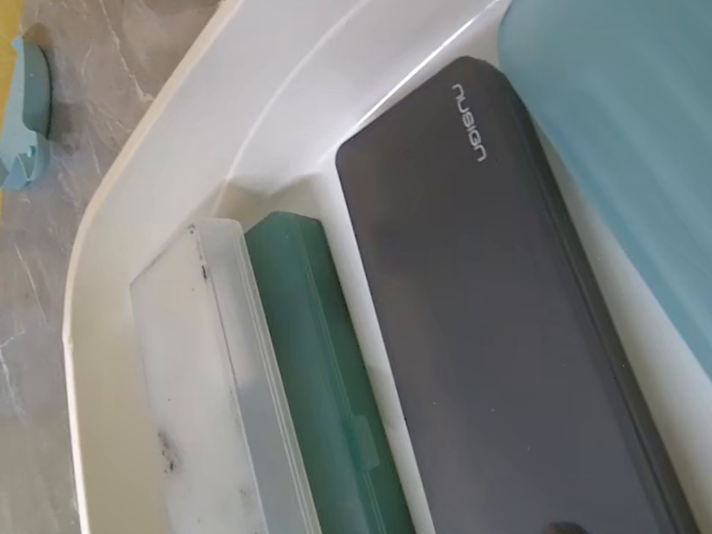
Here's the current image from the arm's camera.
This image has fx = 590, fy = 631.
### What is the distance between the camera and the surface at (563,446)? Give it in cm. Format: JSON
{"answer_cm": 18.5}

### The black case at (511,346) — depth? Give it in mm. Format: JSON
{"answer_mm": 194}

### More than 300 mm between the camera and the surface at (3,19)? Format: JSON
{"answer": true}

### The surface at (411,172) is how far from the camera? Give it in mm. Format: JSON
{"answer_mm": 218}

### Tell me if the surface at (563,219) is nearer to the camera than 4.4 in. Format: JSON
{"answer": false}

